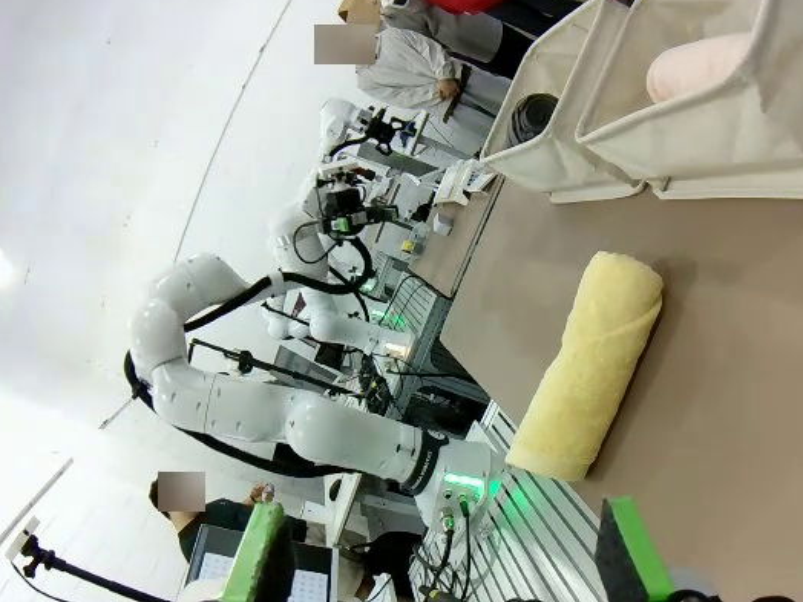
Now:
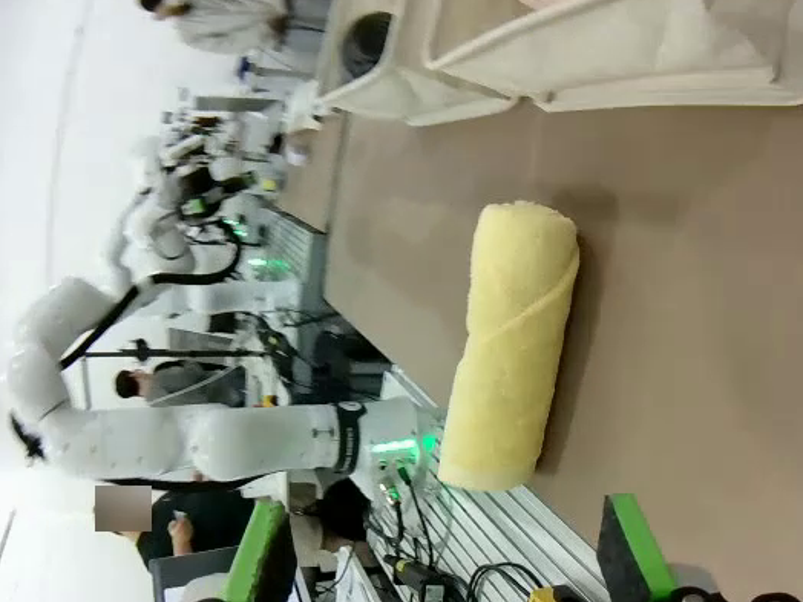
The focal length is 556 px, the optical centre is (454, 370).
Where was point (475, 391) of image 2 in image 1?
[555, 389]
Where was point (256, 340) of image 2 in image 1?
[357, 382]
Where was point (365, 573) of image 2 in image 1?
[396, 599]
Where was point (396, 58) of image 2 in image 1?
[554, 131]
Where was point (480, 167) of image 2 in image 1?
[601, 239]
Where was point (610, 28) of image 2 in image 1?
[704, 123]
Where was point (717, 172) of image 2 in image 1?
[771, 247]
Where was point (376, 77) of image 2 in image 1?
[536, 143]
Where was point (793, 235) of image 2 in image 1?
out of view
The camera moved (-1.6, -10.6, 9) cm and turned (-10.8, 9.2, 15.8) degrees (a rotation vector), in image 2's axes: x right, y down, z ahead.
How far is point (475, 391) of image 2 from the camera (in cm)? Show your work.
Match in image 1: (555, 389)
Lens distortion: small
Without the rotation = (555, 389) rotated by (10.8, -9.2, -15.8) degrees = (453, 269)
Parallax in y = 269 − 391 = -122 px
Pixels from centre = 269 − 370 = -101 px
Depth = (focal length × move down − pixels from centre × move ahead) / parallax = (556 × (-10.6) − (-101) × 9) / (-122) = (-5893.6 − (-909)) / (-122) = -4984.6 / (-122) = 40.9 cm
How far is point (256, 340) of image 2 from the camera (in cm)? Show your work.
Match in image 1: (357, 382)
Lens distortion: too large to triangulate
Depth by eye ≈ 251.5 cm
